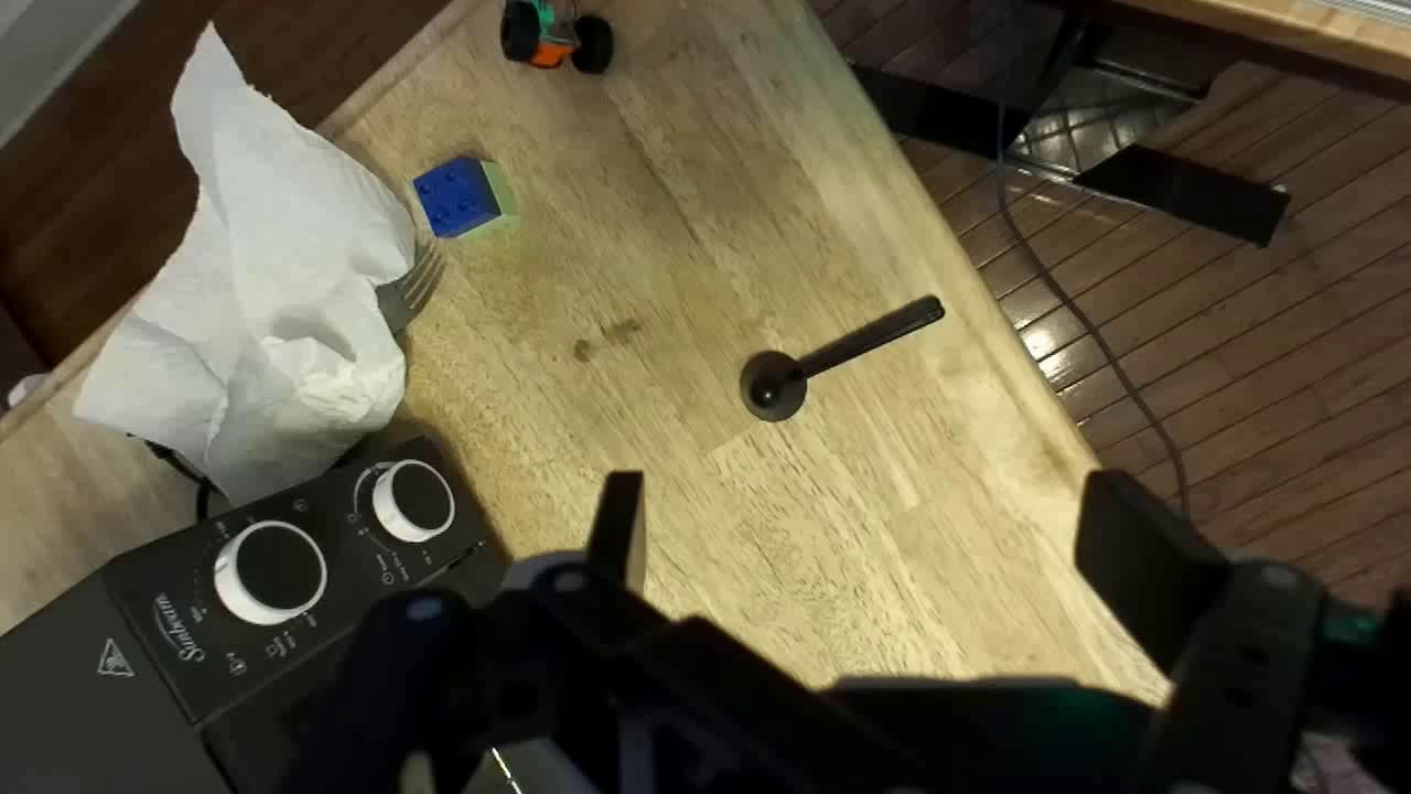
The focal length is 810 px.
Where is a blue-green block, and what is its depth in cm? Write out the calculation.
Location: (458, 200)
Edge pixels: (424, 211), (504, 178)
Size in the image = √((504 − 424)² + (211 − 178)²) = 87 px
Real size ≈ 4.8 cm
Distance from the camera = focal length × real size ÷ size in the image = 810 × 4.8 ÷ 87 = 44.7 cm
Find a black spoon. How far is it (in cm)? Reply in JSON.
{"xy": [773, 387], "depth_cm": 41.8}
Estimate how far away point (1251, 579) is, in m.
0.12
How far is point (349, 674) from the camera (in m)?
0.10
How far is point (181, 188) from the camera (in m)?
1.54
